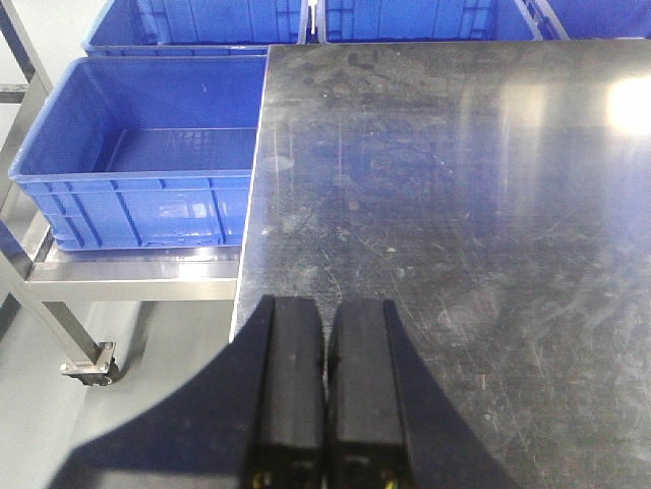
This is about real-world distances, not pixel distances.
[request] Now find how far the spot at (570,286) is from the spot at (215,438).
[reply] 27.5 cm or so.
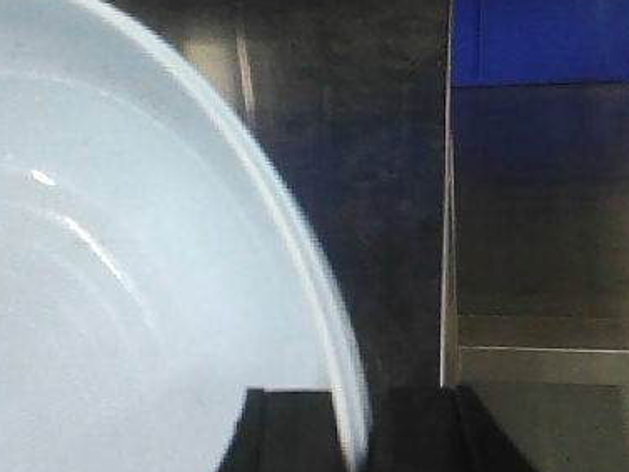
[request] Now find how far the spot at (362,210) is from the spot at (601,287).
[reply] 53.0 cm or so.
